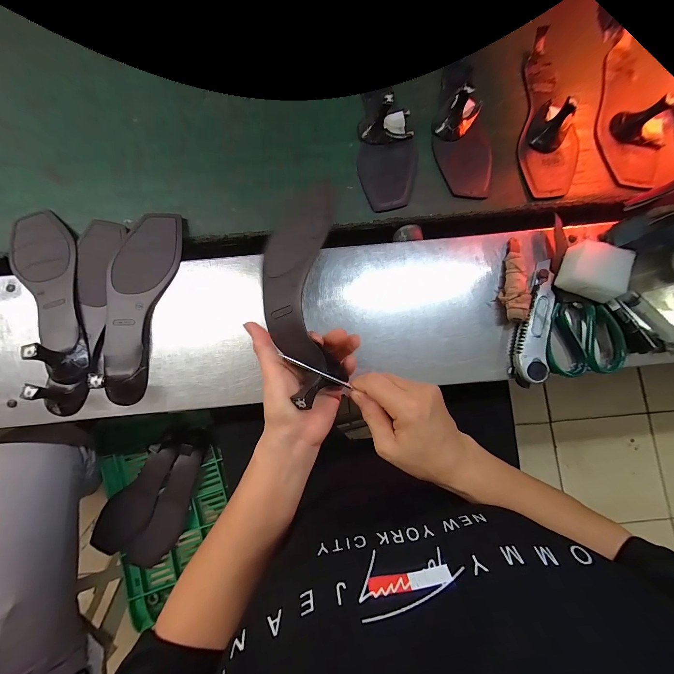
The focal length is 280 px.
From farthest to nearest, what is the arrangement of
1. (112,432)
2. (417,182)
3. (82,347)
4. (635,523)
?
1. (635,523)
2. (112,432)
3. (417,182)
4. (82,347)

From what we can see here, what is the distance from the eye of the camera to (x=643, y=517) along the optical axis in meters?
1.208

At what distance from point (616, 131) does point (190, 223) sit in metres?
0.656

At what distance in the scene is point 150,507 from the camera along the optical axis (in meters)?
0.536

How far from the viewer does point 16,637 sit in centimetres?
40.1

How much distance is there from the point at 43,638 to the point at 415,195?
859 millimetres

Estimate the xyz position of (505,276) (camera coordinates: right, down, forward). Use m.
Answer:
(0.223, -0.080, 0.375)

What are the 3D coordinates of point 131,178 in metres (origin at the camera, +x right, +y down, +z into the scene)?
(-0.301, -0.232, 0.416)

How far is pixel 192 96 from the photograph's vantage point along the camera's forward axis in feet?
1.425

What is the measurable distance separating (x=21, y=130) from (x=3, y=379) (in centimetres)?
37.7

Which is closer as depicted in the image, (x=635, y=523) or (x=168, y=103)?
(x=168, y=103)

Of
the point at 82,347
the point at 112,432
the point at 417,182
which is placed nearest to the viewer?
the point at 82,347

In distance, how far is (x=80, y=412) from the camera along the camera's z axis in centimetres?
37.1

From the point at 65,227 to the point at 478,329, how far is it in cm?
58.3

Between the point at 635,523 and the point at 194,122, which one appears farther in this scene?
the point at 635,523

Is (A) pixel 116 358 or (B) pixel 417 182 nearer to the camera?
(A) pixel 116 358

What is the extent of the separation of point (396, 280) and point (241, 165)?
0.956 ft

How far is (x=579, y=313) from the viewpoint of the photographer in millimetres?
376

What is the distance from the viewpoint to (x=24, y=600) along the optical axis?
0.406 metres

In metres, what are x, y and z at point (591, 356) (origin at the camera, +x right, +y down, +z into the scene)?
(0.326, 0.025, 0.364)

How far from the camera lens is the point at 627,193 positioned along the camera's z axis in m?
0.424

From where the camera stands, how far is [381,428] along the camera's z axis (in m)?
0.265

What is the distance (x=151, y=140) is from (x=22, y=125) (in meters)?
0.203
